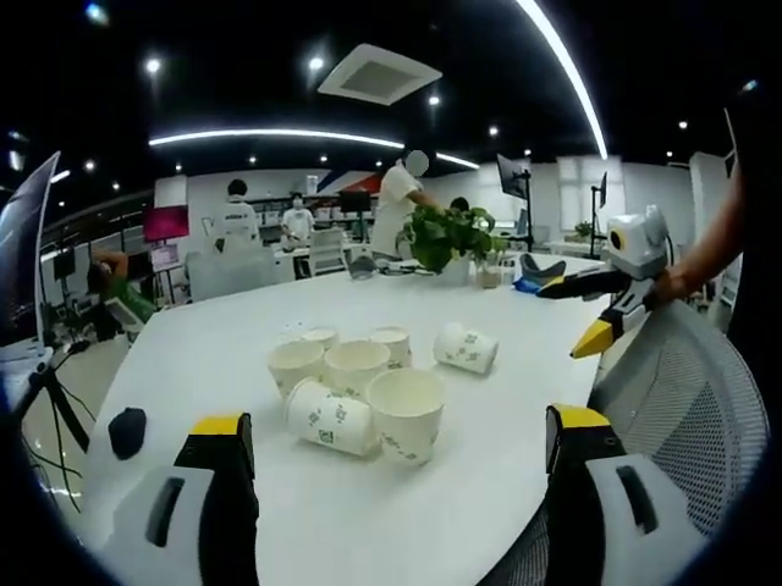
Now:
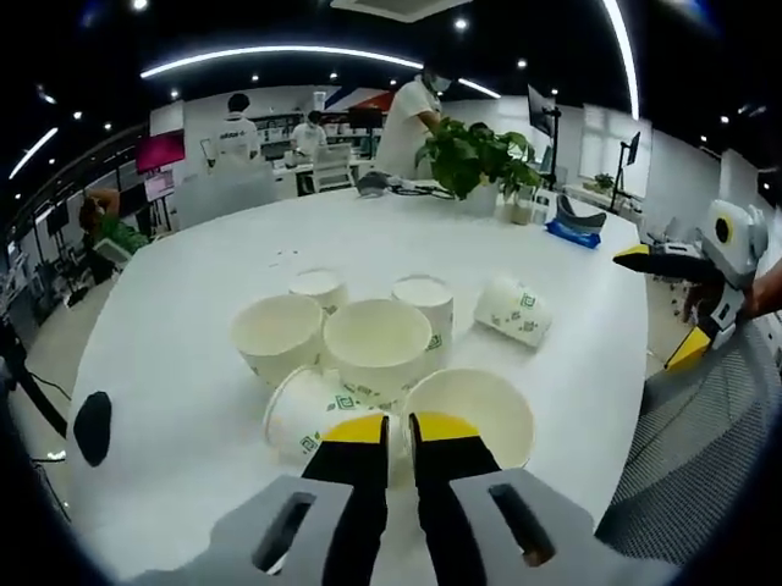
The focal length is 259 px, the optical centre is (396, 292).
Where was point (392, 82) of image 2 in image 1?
[378, 163]
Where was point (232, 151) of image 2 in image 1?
[236, 233]
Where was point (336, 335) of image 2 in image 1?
[331, 357]
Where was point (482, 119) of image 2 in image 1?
[461, 192]
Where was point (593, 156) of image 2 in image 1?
[571, 208]
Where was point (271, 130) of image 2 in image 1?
[268, 213]
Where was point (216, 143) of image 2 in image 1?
[220, 223]
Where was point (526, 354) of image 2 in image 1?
[476, 379]
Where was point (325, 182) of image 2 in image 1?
[321, 266]
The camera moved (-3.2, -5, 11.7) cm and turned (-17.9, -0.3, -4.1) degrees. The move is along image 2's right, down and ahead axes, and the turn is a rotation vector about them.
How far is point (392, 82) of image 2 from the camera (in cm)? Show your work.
Match in image 1: (378, 163)
Lens distortion: too large to triangulate
Depth ≈ 457.6 cm
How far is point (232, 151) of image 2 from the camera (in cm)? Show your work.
Match in image 1: (236, 233)
Lens distortion: too large to triangulate
Depth ≈ 161.2 cm
